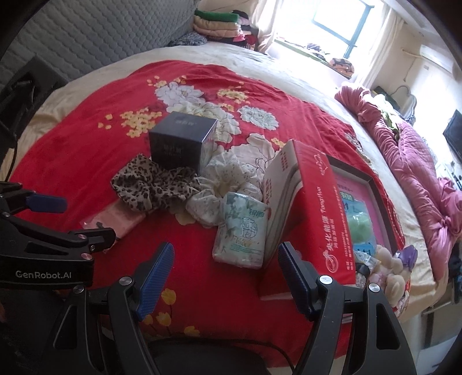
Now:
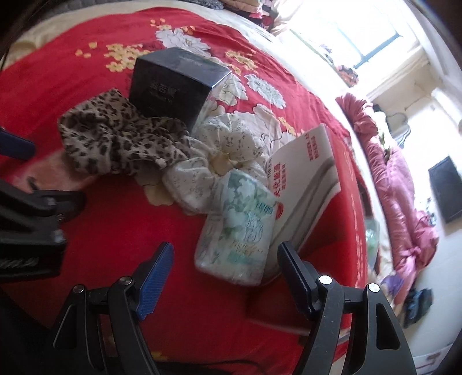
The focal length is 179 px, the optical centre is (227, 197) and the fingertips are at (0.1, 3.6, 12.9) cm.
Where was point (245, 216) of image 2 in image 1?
[239, 220]
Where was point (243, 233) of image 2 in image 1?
[240, 231]
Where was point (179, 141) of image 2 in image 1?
[191, 182]
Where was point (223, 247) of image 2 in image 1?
[227, 242]
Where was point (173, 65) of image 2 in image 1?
[174, 132]
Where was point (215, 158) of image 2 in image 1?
[219, 187]
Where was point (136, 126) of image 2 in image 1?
[162, 178]
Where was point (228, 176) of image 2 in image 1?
[226, 197]
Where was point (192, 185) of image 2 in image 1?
[205, 208]
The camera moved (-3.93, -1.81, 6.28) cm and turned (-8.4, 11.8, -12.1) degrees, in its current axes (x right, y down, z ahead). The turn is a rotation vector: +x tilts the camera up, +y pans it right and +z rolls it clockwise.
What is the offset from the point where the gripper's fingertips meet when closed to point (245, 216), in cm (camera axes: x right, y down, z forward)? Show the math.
Match in image 1: (239, 220)
Lens distortion: small
With the camera's turn undone = (239, 220) rotated by (8.4, -11.8, 12.1) degrees = (200, 192)
Parallax in x = 200 - 245 = -45 px
Pixels from centre = 200 - 227 = -27 px
Depth = (focal length · move right - pixels from centre · move ahead) / parallax = (179 · (-3.93) - (-27) · 6.28) / (-45) = (-703.47 - (-169.56)) / (-45) = -533.91 / (-45) = 11.9 cm
Right of the camera = (x - centre x) · depth / focal length = (245 - 227) · 11.9 / 179 = 1.2 cm
Down from the camera = (y - centre y) · depth / focal length = (216 - 197) · 11.9 / 179 = 1.3 cm
From the fingertips = (right, down, depth) - fingertips = (1.2, 1.3, 11.9) - (0.1, 3.6, 12.9) = (1.1, -2.3, -1.0) cm
Would closing now pinch that exact spot? no
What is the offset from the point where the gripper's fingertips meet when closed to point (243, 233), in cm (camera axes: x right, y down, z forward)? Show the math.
Match in image 1: (240, 231)
Lens distortion: small
With the camera's turn undone = (240, 231) rotated by (8.4, -11.8, 12.1) degrees = (199, 203)
Parallax in x = 199 - 243 = -44 px
Pixels from centre = 199 - 227 = -28 px
Depth = (focal length · move right - pixels from centre · move ahead) / parallax = (179 · (-3.93) - (-28) · 6.28) / (-44) = (-703.47 - (-175.84)) / (-44) = -527.63 / (-44) = 12.0 cm
Right of the camera = (x - centre x) · depth / focal length = (243 - 227) · 12.0 / 179 = 1.1 cm
Down from the camera = (y - centre y) · depth / focal length = (233 - 197) · 12.0 / 179 = 2.4 cm
From the fingertips = (right, down, depth) - fingertips = (1.1, 2.4, 12.0) - (0.1, 3.6, 12.9) = (1.0, -1.2, -0.9) cm
Would closing now pinch that exact spot? maybe
